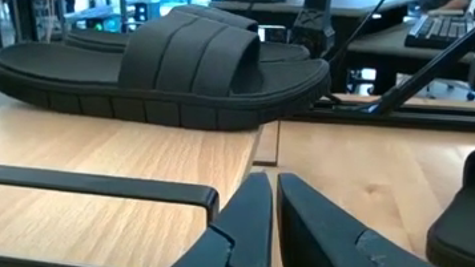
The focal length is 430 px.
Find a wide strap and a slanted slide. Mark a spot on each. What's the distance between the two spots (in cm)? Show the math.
Wide strap: at (189, 53), depth: about 26.9 cm
Slanted slide: at (189, 80), depth: about 26.3 cm
Difference in the image plane: about 1.7 cm
Depth difference = 26.9 - 26.3 = 0.6 cm
Distance = sqrt(difference in the image plane^2 + depth difference^2) = sqrt(1.7^2 + 0.6^2) = 1.8 cm
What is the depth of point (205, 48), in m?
0.27
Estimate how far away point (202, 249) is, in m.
0.07
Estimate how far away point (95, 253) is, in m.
0.15
